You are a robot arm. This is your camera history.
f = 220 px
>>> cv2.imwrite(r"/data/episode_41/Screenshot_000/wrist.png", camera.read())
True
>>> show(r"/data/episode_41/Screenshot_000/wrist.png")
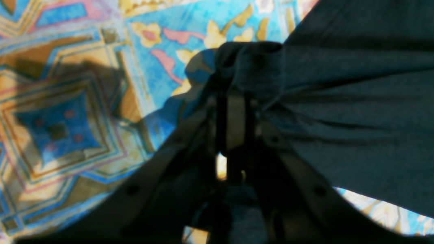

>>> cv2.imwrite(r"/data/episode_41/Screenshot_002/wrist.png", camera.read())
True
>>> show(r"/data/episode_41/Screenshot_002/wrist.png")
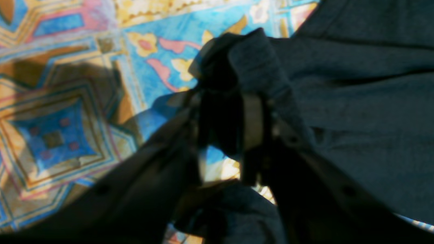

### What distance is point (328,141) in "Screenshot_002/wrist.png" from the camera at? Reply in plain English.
The distance from the camera to point (328,141) in "Screenshot_002/wrist.png" is 5.8 inches.

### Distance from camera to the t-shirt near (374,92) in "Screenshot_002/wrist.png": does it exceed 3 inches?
Yes

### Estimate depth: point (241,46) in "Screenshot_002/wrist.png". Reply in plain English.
Point (241,46) in "Screenshot_002/wrist.png" appears at a camera distance of 4.7 inches.

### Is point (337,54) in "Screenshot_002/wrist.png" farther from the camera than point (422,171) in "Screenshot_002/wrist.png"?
No

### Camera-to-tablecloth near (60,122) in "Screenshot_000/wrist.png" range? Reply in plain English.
Judging by eye, the tablecloth near (60,122) in "Screenshot_000/wrist.png" is 4.6 inches from the camera.

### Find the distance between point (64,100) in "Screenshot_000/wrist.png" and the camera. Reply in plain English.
Seen from the camera, point (64,100) in "Screenshot_000/wrist.png" lies at a depth of 4.6 inches.

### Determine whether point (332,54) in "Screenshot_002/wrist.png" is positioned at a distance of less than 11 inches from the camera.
Yes

